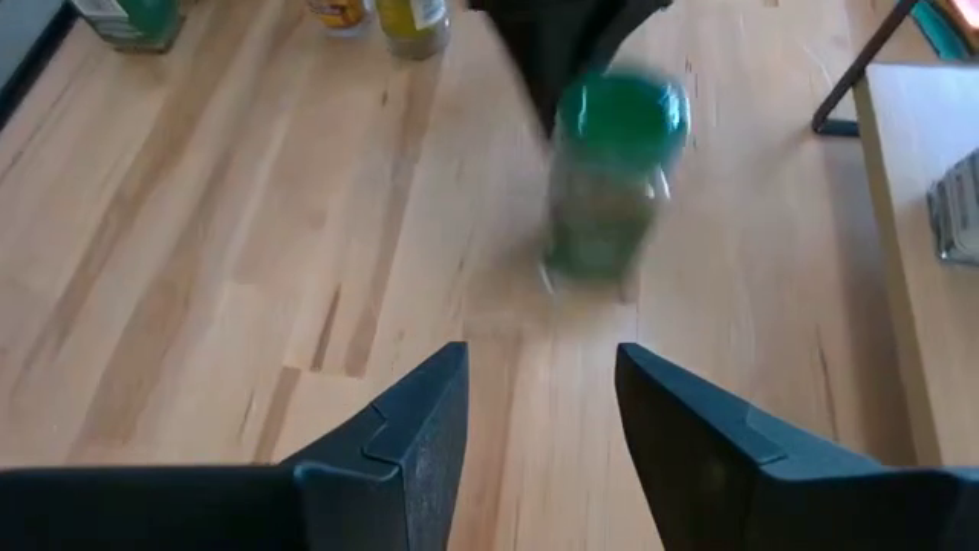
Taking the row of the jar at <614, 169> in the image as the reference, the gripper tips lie below it.
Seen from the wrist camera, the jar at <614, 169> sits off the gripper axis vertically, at 1.2 inches up.
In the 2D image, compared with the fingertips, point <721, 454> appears lower.
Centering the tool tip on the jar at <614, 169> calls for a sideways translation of 1.2 inches to the right.
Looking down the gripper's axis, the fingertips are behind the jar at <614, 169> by 3.4 inches.
